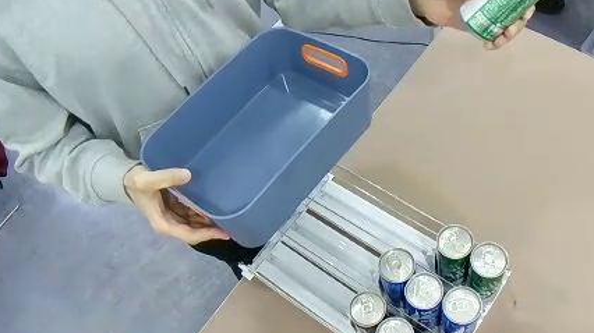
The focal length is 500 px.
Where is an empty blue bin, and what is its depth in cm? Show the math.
Position in the image: (260, 128)
Opposite edges: (192, 206), (330, 43)
Size in the image = √((330 - 192)² + (206 - 43)²) = 214 px
Actual size ≈ 29.1 cm
Depth = focal length × actual size / size in the image = 500 × 29.1 / 214 = 68.0 cm
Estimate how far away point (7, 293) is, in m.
1.918
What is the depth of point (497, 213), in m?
0.840
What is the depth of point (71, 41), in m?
0.541
